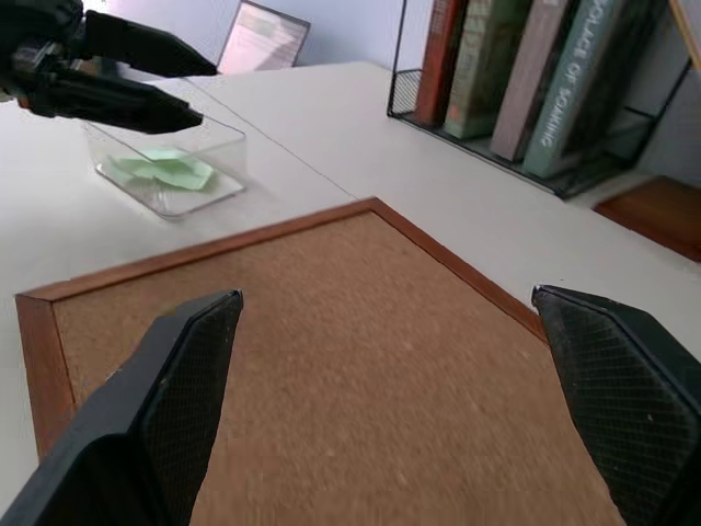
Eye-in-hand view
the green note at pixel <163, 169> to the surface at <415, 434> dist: 32.7 cm
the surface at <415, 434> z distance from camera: 22.0 cm
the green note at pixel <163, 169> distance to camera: 40.3 cm
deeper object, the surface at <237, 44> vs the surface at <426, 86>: The surface at <237, 44>
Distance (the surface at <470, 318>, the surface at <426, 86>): 40.7 cm
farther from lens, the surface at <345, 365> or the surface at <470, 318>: The surface at <470, 318>
